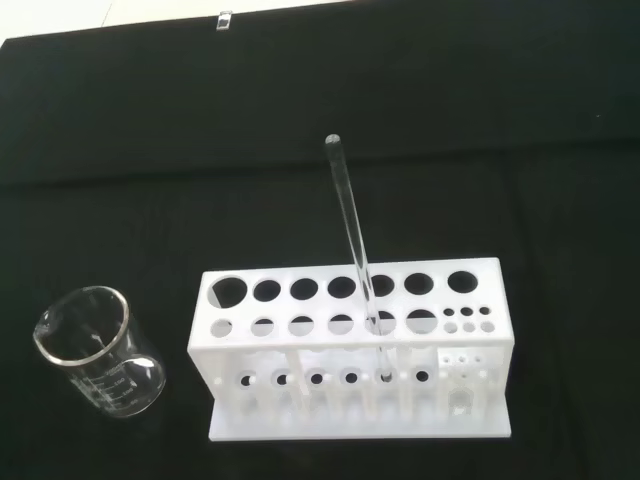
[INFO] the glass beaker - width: 6.2 centimeters.
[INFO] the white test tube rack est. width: 13.2 centimeters.
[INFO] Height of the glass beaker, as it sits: 9.7 centimeters.
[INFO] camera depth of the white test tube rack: 51.9 centimeters.
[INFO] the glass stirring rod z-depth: 32.6 centimeters.
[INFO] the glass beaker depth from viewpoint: 48.6 centimeters.
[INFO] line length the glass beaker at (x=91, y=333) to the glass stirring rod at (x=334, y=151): 27.6 centimeters.
